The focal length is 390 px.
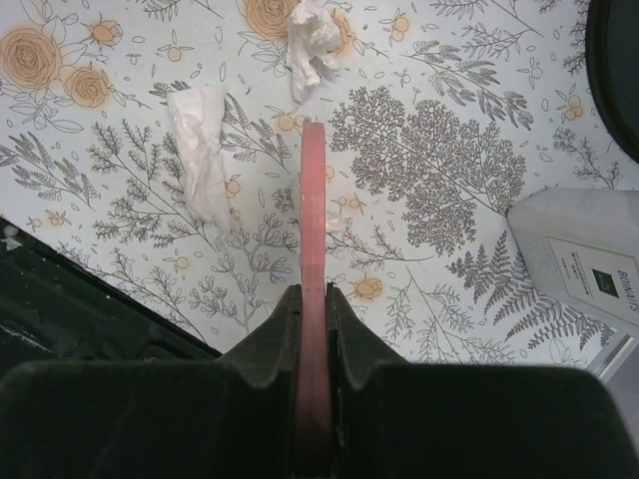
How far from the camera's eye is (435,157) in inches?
11.50

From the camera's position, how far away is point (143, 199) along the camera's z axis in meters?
0.286

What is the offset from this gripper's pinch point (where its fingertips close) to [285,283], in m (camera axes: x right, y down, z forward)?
(-0.025, 0.012, 0.154)

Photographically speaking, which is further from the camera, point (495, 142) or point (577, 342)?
point (577, 342)

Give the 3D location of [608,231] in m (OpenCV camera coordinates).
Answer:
(0.150, -0.007, 0.202)

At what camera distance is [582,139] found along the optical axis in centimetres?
29.6

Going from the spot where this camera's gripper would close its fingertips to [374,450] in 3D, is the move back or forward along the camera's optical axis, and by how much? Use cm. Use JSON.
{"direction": "back", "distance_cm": 11.3}

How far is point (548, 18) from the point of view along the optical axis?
0.279m

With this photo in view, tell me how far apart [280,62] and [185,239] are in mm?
145

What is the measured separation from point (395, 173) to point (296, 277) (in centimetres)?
10.9

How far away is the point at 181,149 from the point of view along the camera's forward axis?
27.6 centimetres

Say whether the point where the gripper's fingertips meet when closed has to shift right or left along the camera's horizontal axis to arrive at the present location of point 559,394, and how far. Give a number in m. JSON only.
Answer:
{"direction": "right", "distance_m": 0.022}

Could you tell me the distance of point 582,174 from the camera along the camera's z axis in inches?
11.82

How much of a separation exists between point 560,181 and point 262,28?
0.250 meters

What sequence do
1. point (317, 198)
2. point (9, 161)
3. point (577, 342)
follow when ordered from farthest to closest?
point (577, 342) → point (9, 161) → point (317, 198)

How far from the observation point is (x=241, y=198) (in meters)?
0.289

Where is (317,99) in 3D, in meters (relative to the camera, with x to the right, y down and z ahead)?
(-0.002, -0.103, 0.280)

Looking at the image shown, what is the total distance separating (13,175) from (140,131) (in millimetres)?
97

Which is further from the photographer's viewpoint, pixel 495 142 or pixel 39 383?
pixel 495 142

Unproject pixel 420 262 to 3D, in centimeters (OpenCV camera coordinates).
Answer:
(7.9, 1.5, 30.6)

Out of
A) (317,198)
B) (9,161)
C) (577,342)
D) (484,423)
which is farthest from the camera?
(577,342)

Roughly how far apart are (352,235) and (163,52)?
186 millimetres

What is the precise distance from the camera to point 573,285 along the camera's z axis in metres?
0.253

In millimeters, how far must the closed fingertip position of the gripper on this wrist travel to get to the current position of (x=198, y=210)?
159

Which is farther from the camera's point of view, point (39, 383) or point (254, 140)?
point (254, 140)

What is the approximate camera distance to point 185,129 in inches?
10.85

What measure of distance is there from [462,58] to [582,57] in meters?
0.090
